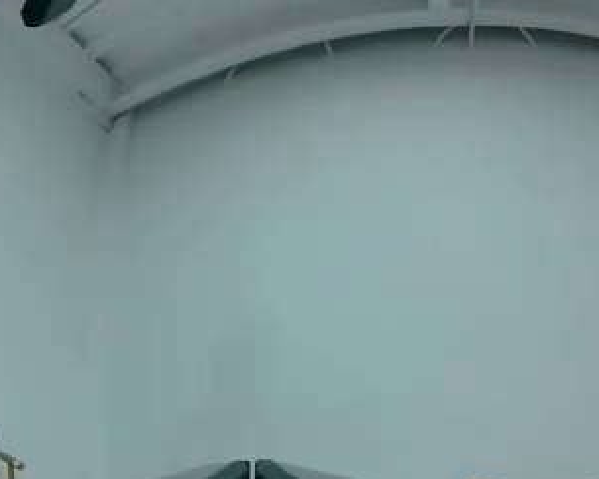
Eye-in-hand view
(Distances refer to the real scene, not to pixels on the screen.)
(1) Q: distance between the point at (193, 252) and the point at (380, 152)? Answer in a sentence.
Solution: From the point at (193, 252) to the point at (380, 152) it is 87.5 cm.
(2) Let me know the depth of the point at (193, 285). Answer in a sentence.
Solution: By my estimate, the point at (193, 285) is 118.7 cm from the camera.
(3) What distance separates the point at (193, 285) from the point at (73, 315)? Answer in a sentence.
Solution: As the crow flies, the point at (193, 285) to the point at (73, 315) is 68.6 cm.
(4) I need to know which of the point at (240, 373) and the point at (124, 269) is farther from the camera. Answer in a sentence.
Solution: In terms of distance to the camera, between the point at (240, 373) and the point at (124, 269) the larger belongs to the point at (124, 269).
(5) Find the distance between the point at (326, 240) and the camera. Answer in a sentence.
Solution: From where the picture was taken, the point at (326, 240) is about 113.2 cm away.
(6) Range to the point at (73, 315)? Answer in a sentence.
Solution: The z-distance from the camera to the point at (73, 315) is 119.1 cm.
(7) How far from the camera would you say the point at (193, 252) is? Answer in a sentence.
Solution: The range from the camera to the point at (193, 252) is 124.8 cm.
(8) Please report the distance between the lens and the point at (380, 152). Answer in a sentence.
Solution: From where the picture was taken, the point at (380, 152) is about 122.8 cm away.
